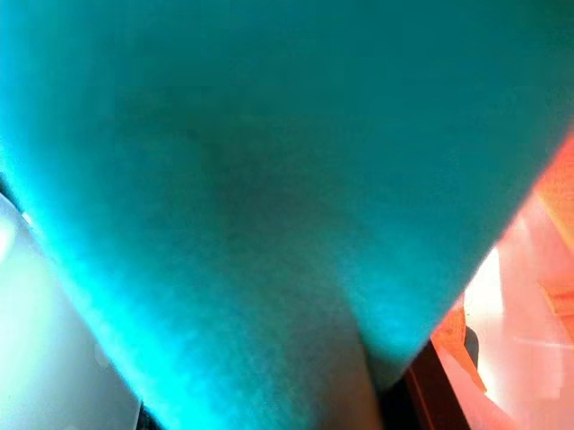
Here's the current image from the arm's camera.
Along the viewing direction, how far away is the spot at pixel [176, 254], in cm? 6.7 cm
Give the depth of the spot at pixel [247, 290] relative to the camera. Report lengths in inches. 2.4 in
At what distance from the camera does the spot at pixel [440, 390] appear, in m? 0.060 m
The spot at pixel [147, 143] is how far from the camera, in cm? 7.4 cm
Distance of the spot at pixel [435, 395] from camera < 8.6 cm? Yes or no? yes
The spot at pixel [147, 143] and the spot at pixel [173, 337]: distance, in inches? 1.6 in
